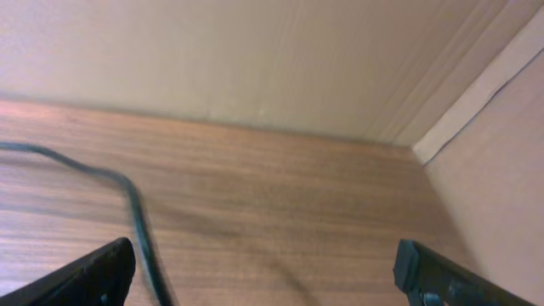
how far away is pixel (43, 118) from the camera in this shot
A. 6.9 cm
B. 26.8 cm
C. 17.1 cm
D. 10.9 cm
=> B
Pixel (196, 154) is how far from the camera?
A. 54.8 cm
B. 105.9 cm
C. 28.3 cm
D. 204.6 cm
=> C
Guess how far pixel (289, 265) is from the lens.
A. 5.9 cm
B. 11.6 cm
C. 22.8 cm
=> C
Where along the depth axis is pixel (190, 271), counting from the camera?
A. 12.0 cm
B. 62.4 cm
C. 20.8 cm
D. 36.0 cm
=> C
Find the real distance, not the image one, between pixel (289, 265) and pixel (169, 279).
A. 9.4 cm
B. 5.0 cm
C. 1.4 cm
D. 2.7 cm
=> A
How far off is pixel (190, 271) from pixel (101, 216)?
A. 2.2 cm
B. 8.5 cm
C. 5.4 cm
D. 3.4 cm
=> B
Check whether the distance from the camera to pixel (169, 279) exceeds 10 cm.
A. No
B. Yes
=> B
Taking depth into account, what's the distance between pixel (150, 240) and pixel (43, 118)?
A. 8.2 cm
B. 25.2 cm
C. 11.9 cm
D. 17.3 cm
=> D
